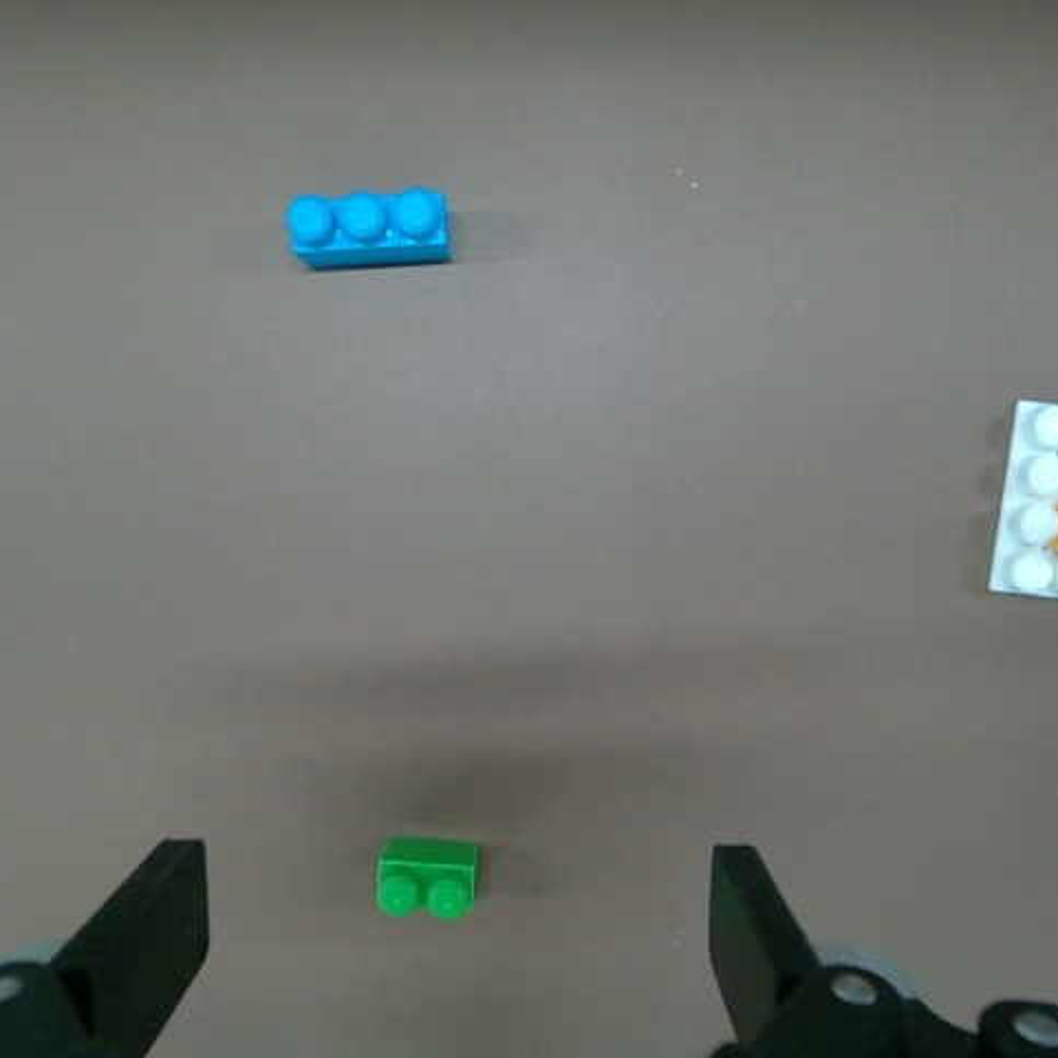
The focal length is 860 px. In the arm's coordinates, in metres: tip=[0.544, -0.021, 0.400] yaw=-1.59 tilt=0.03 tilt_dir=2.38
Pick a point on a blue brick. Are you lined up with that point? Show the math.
Blue brick: pixel (364, 230)
Where the gripper would land: (513, 564)
Error right in the image ≈ -0.083 m
Error up in the image ≈ 0.208 m
Image right, in the arm's axes = (cos(yaw), sin(yaw)) = (cos(-1.59), sin(-1.59)) = (-0.019, -1.000)
Image up, in the arm's axes = (-sin(yaw), cos(yaw)) = (1.000, -0.019)
Move = error right × image right + error up × image up = -0.083 × (-0.019, -1.000) + 0.208 × (1.000, -0.019) = (0.210, 0.079) m
Target = tip + move = (0.544, -0.021) + (0.210, 0.079) = (0.754, 0.058) m
Distance to move = √(0.210² + 0.079²) = 0.224 m
Lined up (within 0.02 m)? 0.224 ≥ 0.02, so no
